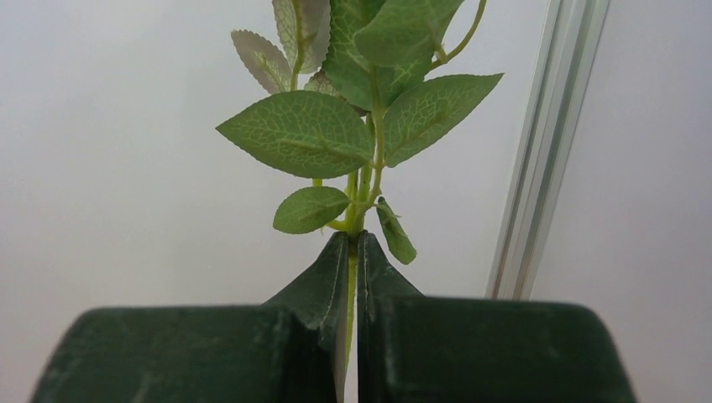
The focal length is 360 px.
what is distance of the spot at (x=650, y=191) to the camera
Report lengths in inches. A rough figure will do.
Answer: 11 inches
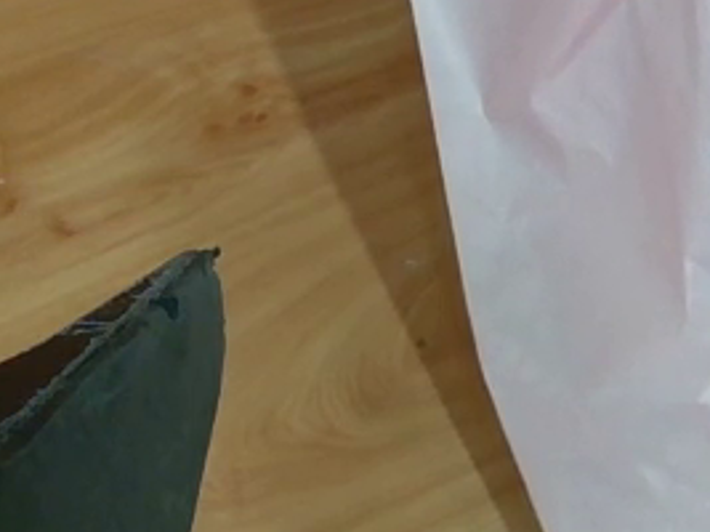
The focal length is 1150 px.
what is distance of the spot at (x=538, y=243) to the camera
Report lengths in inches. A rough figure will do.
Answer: 14 inches
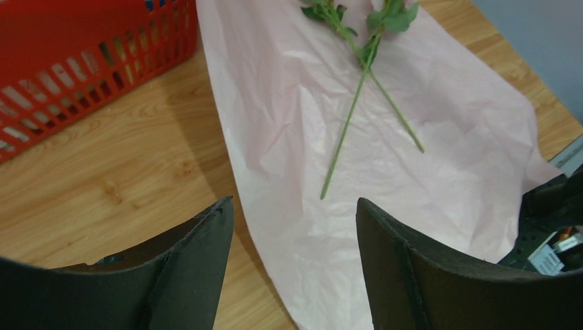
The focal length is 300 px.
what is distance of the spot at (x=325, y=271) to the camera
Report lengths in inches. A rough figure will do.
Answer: 15 inches
